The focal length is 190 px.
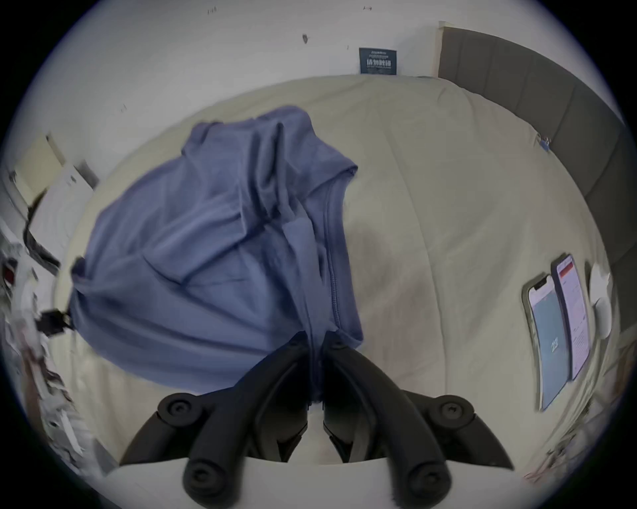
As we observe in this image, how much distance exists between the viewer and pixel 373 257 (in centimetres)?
14.2

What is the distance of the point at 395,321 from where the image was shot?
120 mm

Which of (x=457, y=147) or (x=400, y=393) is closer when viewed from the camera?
(x=400, y=393)

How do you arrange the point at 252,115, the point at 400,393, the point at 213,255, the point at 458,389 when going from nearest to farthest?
1. the point at 400,393
2. the point at 458,389
3. the point at 213,255
4. the point at 252,115

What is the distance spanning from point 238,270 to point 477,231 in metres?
0.241

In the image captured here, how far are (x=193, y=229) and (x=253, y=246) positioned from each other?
72 millimetres

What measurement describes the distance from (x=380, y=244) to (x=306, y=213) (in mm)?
70

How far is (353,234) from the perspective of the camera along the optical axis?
0.499ft

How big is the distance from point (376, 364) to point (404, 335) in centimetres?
2.8

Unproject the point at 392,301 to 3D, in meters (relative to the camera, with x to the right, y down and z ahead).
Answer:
(0.053, 0.034, 0.127)

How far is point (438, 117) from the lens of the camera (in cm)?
26.5

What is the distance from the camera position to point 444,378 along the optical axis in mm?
97

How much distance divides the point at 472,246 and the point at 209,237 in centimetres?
25.8

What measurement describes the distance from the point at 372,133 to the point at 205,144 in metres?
0.248

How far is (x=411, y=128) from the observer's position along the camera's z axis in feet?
0.769

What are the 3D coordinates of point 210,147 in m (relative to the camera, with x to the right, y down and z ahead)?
(-0.154, -0.153, 0.213)

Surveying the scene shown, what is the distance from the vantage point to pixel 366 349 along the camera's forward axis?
114 millimetres

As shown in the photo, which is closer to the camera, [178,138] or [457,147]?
[457,147]

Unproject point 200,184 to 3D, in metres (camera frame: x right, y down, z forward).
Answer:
(-0.144, -0.086, 0.191)

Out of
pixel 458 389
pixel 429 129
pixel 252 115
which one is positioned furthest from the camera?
pixel 252 115

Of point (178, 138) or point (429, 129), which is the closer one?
point (429, 129)

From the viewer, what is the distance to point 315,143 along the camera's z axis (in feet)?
0.664

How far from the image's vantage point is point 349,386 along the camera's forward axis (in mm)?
62
